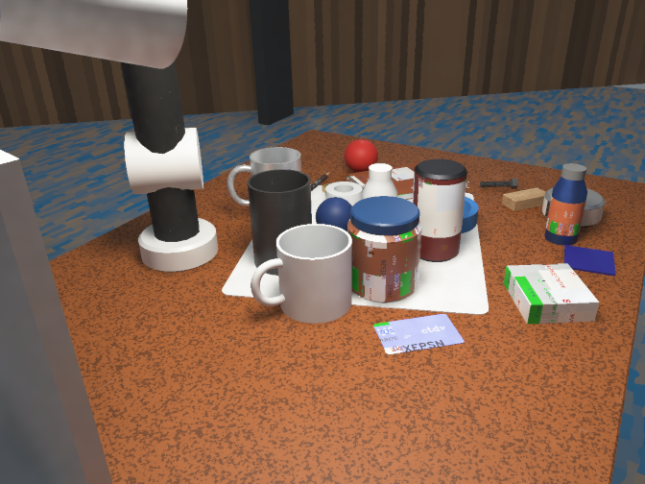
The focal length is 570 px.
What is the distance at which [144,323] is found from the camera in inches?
25.51

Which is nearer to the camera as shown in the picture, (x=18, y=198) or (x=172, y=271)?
(x=18, y=198)

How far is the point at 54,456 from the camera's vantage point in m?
0.398

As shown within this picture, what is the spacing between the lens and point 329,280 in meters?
0.614

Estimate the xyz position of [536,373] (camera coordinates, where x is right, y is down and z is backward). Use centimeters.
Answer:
(21.0, 12.9, -55.6)

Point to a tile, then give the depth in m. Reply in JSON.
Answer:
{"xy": [589, 260], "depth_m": 0.738}

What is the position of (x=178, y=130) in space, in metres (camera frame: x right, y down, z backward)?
(-0.171, -0.132, -0.682)

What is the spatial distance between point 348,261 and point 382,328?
8.2 cm

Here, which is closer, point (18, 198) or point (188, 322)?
point (18, 198)

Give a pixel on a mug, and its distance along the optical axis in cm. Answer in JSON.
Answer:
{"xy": [310, 278], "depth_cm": 60.9}

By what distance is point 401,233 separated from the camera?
62.6 cm

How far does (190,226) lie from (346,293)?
237 millimetres

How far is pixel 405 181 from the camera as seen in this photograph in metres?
0.967

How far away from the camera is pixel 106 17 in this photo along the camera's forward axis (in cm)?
33.2

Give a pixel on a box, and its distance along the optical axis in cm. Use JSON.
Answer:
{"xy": [550, 294], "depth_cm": 62.9}

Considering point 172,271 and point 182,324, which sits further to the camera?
point 172,271

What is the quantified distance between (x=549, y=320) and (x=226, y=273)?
39.4 centimetres

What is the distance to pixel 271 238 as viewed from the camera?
70.4 cm

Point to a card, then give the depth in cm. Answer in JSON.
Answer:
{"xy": [418, 333], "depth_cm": 61.5}

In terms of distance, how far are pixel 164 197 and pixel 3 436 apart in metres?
0.322

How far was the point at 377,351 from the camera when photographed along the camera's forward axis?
1.941ft
